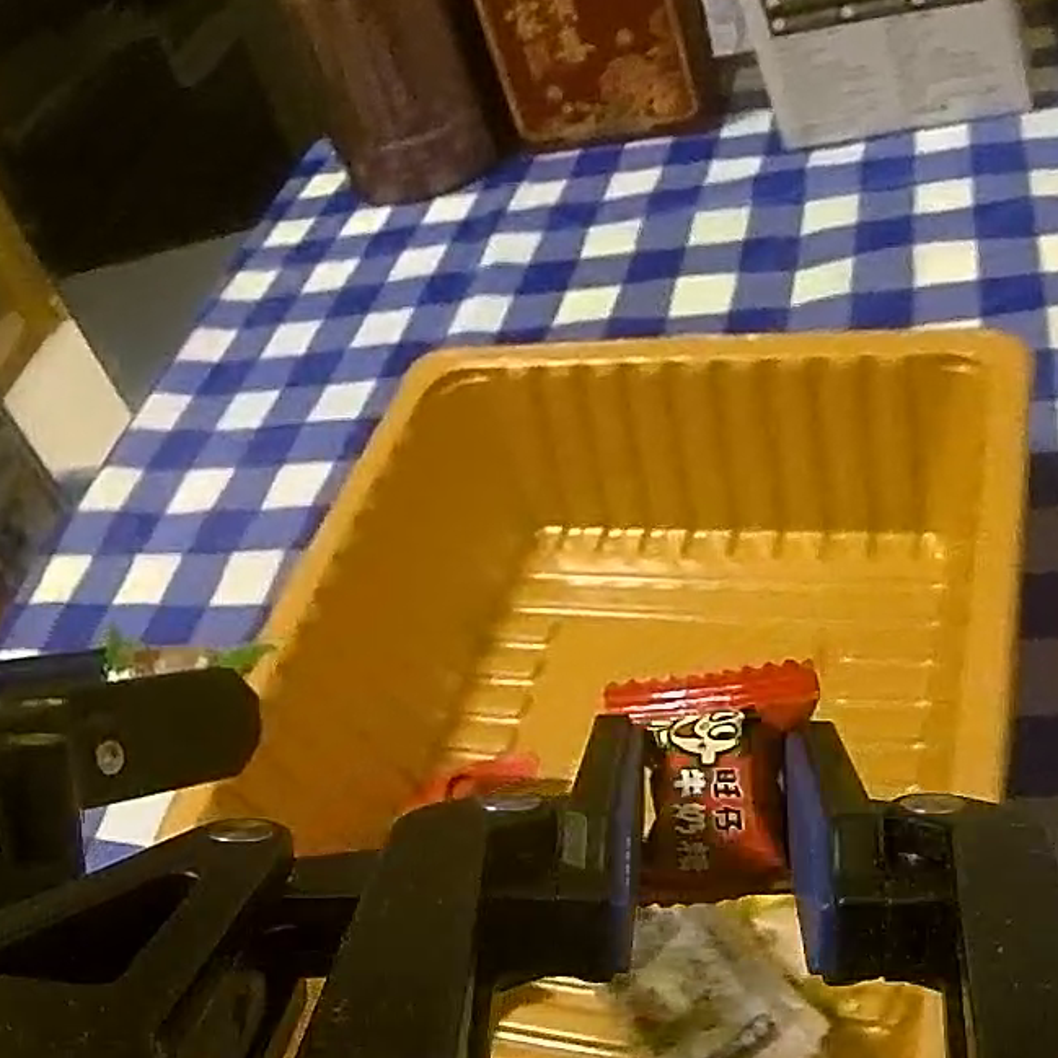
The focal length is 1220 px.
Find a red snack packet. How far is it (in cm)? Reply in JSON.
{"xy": [711, 731], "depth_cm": 13.6}
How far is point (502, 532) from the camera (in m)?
0.434
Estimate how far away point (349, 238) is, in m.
0.660
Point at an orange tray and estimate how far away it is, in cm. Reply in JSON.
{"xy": [548, 525], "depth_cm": 44.2}
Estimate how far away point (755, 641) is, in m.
0.384
